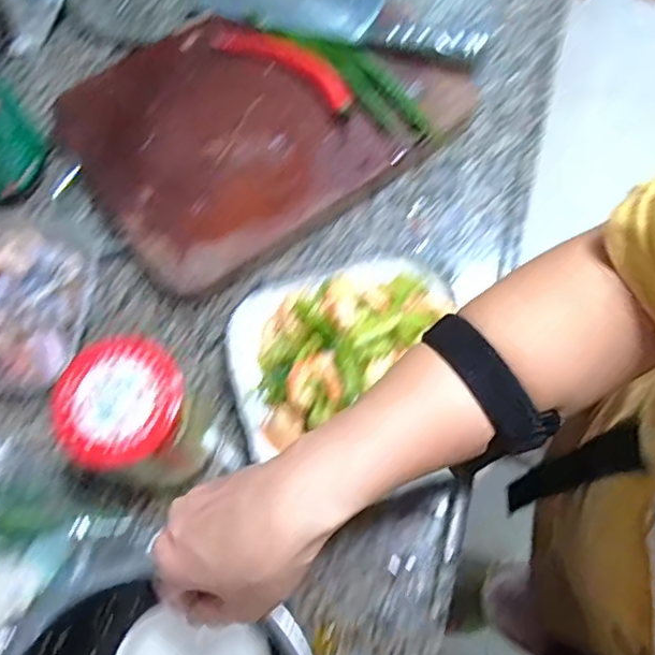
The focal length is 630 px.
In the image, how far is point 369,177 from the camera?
0.599 meters

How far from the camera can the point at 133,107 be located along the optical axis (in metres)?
0.625

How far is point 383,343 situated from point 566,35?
6.412ft

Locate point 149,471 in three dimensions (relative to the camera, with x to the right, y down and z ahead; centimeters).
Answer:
(-13.9, 11.3, 48.8)

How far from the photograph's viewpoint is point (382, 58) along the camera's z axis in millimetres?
621

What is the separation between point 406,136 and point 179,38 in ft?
0.852

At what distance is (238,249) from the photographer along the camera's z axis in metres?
0.581

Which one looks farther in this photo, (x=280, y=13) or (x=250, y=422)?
(x=280, y=13)

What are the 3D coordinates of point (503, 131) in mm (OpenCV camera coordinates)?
(177, -198, 641)

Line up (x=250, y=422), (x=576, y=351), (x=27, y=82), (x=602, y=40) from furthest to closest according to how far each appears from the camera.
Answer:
(x=602, y=40) → (x=27, y=82) → (x=250, y=422) → (x=576, y=351)

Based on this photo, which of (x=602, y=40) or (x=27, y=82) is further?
(x=602, y=40)

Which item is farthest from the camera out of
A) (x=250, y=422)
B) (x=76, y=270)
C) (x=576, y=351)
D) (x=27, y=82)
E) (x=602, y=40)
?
(x=602, y=40)

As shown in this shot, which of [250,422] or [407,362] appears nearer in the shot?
[407,362]

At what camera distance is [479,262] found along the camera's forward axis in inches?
23.42

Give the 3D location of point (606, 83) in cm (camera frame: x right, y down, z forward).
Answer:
(93.9, -82.4, 214.8)

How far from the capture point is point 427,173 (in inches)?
24.60

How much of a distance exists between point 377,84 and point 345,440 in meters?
0.433

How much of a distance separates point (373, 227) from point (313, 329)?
0.446 ft

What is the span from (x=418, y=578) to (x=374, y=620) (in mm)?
46

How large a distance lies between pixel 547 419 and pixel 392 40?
1.523 feet

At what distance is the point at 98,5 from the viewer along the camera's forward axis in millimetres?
693

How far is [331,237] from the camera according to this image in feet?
1.959

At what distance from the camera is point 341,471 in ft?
0.932
